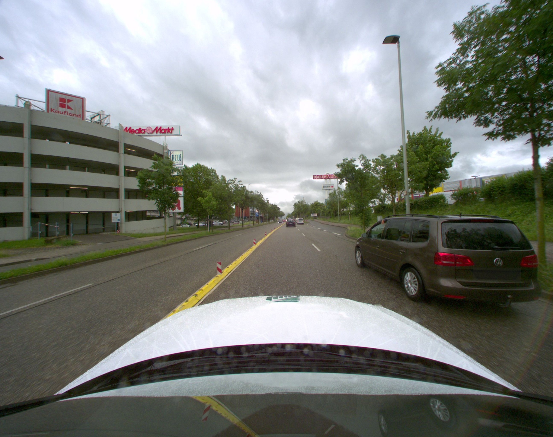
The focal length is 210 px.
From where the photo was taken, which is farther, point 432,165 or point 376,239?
point 432,165

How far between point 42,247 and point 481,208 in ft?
115

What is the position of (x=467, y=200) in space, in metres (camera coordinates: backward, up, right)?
(-18.44, 1.44, 16.65)

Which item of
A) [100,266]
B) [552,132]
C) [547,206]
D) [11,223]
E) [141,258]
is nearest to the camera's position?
[552,132]

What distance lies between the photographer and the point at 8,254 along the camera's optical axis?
11594 mm

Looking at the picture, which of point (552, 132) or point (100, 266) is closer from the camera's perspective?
point (552, 132)

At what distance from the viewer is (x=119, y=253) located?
10.6 metres

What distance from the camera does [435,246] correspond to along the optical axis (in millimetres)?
3334

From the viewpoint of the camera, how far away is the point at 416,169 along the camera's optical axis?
2179 cm

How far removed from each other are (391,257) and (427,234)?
1114mm

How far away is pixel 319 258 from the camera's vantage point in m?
7.97

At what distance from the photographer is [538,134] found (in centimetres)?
501

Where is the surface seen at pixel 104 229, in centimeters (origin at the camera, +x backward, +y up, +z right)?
(-3117, -183, -2647)

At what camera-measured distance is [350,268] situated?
641 centimetres

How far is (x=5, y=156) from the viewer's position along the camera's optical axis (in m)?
20.8

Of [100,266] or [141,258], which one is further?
[141,258]

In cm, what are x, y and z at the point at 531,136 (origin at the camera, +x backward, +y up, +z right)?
(-486, 188, 591)

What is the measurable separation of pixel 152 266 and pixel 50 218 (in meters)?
31.8

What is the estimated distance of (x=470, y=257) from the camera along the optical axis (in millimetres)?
2786

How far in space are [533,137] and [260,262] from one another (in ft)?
26.2

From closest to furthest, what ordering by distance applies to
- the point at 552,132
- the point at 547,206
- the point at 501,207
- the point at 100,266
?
the point at 552,132
the point at 100,266
the point at 547,206
the point at 501,207

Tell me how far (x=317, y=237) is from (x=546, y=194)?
14192mm

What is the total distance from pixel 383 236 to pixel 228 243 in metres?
10.6
